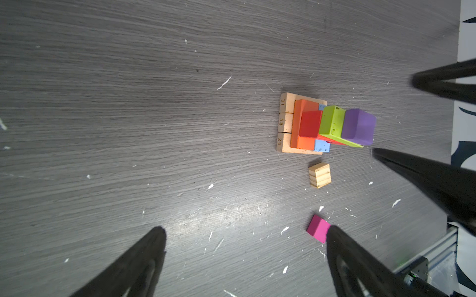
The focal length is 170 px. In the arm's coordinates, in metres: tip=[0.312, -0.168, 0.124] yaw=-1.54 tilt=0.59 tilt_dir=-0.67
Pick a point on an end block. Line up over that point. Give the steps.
End block: pixel (318, 228)
Spot straight below the gripper: (203, 186)
Error right in the picture ≈ 0.173 m
Error up in the picture ≈ -0.077 m
Picture right, in the arm's axes = (cos(yaw), sin(yaw)) = (cos(-1.54), sin(-1.54)) = (0.031, -1.000)
Picture up, in the arm's axes = (-sin(yaw), cos(yaw)) = (1.000, 0.031)
Move = error right × picture right + error up × picture up = 0.173 × (0.031, -1.000) + (-0.077) × (1.000, 0.031) = (-0.072, -0.175) m
Target = tip + move = (0.312, -0.168) + (-0.072, -0.175) = (0.240, -0.343) m
Length of the move = √((-0.072)² + (-0.175)²) = 0.189 m
Lined up already (within 0.02 m)? 0.189 ≥ 0.02, so no
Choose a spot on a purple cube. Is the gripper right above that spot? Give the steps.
Purple cube: pixel (359, 121)
Spot straight below the gripper: (203, 186)
Error right in the picture ≈ 0.137 m
Error up in the picture ≈ 0.069 m
Picture right, in the arm's axes = (cos(yaw), sin(yaw)) = (cos(-1.54), sin(-1.54)) = (0.031, -1.000)
Picture up, in the arm's axes = (-sin(yaw), cos(yaw)) = (1.000, 0.031)
Move = error right × picture right + error up × picture up = 0.137 × (0.031, -1.000) + 0.069 × (1.000, 0.031) = (0.073, -0.135) m
Target = tip + move = (0.312, -0.168) + (0.073, -0.135) = (0.385, -0.303) m
Length of the move = √(0.073² + (-0.135)²) = 0.153 m
Lined up (within 0.02 m)? 0.153 ≥ 0.02, so no
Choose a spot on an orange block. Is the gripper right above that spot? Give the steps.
Orange block: pixel (301, 142)
Spot straight below the gripper: (203, 186)
Error right in the picture ≈ 0.121 m
Error up in the picture ≈ 0.047 m
Picture right, in the arm's axes = (cos(yaw), sin(yaw)) = (cos(-1.54), sin(-1.54)) = (0.031, -1.000)
Picture up, in the arm's axes = (-sin(yaw), cos(yaw)) = (1.000, 0.031)
Move = error right × picture right + error up × picture up = 0.121 × (0.031, -1.000) + 0.047 × (1.000, 0.031) = (0.051, -0.120) m
Target = tip + move = (0.312, -0.168) + (0.051, -0.120) = (0.363, -0.288) m
Length of the move = √(0.051² + (-0.120)²) = 0.130 m
Lined up (within 0.02 m)? 0.130 ≥ 0.02, so no
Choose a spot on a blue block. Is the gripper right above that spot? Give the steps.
Blue block: pixel (321, 145)
Spot straight below the gripper: (203, 186)
Error right in the picture ≈ 0.155 m
Error up in the picture ≈ 0.043 m
Picture right, in the arm's axes = (cos(yaw), sin(yaw)) = (cos(-1.54), sin(-1.54)) = (0.031, -1.000)
Picture up, in the arm's axes = (-sin(yaw), cos(yaw)) = (1.000, 0.031)
Move = error right × picture right + error up × picture up = 0.155 × (0.031, -1.000) + 0.043 × (1.000, 0.031) = (0.048, -0.154) m
Target = tip + move = (0.312, -0.168) + (0.048, -0.154) = (0.360, -0.322) m
Length of the move = √(0.048² + (-0.154)²) = 0.161 m
Lined up (within 0.02 m)? 0.161 ≥ 0.02, so no
